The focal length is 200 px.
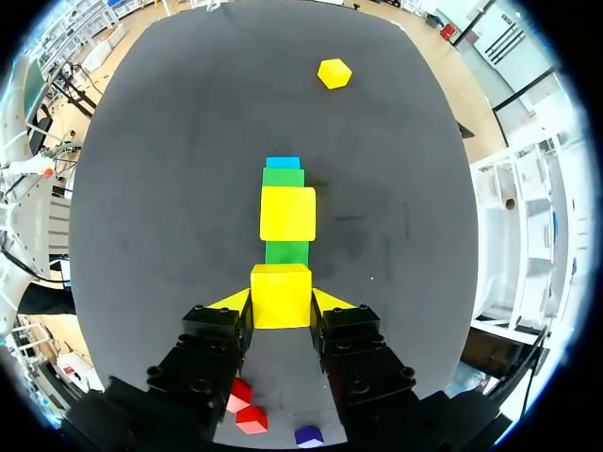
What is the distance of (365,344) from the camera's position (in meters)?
0.06

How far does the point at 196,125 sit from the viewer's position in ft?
0.66

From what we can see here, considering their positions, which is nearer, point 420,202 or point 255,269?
point 255,269

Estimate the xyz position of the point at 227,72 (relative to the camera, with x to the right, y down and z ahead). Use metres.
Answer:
(-0.085, -0.204, 0.212)

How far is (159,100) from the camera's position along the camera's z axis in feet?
0.66

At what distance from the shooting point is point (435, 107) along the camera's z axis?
239 millimetres

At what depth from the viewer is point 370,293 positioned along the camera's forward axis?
19.6cm

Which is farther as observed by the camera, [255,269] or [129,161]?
[129,161]

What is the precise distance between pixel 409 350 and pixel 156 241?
348 millimetres

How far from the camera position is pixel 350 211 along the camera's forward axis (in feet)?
0.67

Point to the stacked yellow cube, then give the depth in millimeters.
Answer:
(287,213), 108 millimeters

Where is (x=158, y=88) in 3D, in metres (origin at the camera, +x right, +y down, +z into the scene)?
(-0.195, -0.198, 0.202)

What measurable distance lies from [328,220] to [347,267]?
5.3cm

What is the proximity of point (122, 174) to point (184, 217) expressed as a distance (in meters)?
0.12

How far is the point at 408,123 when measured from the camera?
0.742ft

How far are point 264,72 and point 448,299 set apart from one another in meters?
0.42

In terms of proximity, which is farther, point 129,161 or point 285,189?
point 129,161

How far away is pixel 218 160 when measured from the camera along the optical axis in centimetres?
19.8
